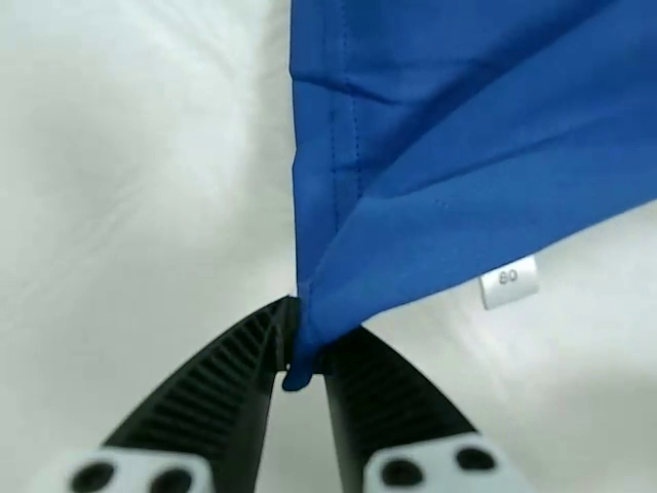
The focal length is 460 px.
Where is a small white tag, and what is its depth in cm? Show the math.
Pixel: (509, 282)
Edges: (482, 294), (537, 272)
Apparent size = sqrt((537 - 482)**2 + (294 - 272)**2) = 59 px
Physical size ~ 2.1 cm
Depth = focal length * physical size / apparent size = 460 * 2.1 / 59 = 16.4 cm
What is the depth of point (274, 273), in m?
0.197
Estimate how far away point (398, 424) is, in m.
0.087
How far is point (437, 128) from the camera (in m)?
0.153
